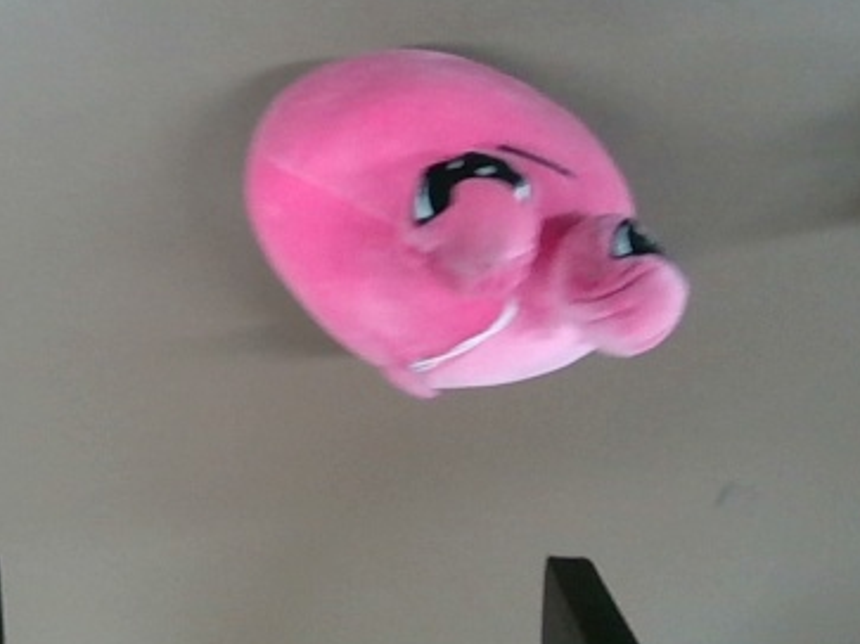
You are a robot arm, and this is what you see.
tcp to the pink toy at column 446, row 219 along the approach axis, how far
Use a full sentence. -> Along the tool axis, the pink toy at column 446, row 219 sits beyond the tool tip by 17 centimetres.
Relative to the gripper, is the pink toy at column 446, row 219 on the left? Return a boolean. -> false
